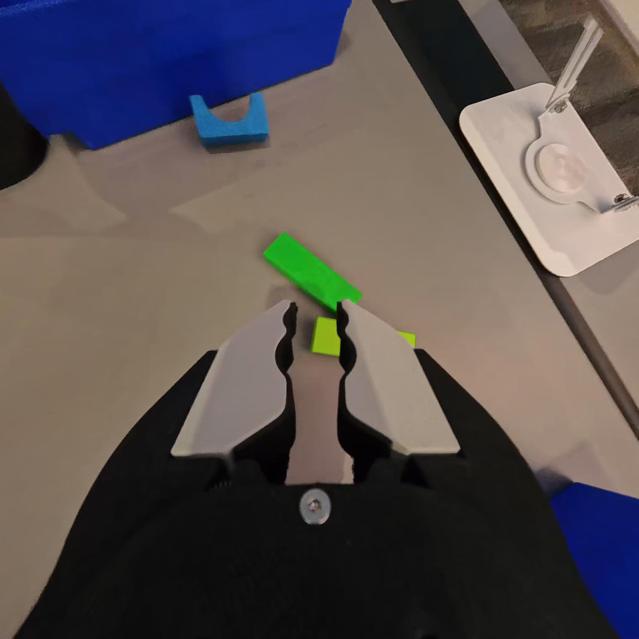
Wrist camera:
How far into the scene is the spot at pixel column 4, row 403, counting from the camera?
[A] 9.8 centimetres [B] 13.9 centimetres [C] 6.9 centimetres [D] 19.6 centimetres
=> [D]
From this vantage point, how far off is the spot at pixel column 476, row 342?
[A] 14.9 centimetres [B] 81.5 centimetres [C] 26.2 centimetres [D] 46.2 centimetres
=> [C]
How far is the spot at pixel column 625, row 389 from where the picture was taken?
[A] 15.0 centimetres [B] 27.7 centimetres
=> [B]
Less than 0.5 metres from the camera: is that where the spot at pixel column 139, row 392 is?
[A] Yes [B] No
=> [A]
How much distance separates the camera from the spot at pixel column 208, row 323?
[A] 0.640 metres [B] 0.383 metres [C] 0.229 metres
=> [C]
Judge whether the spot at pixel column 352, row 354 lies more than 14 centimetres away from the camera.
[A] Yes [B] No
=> [B]
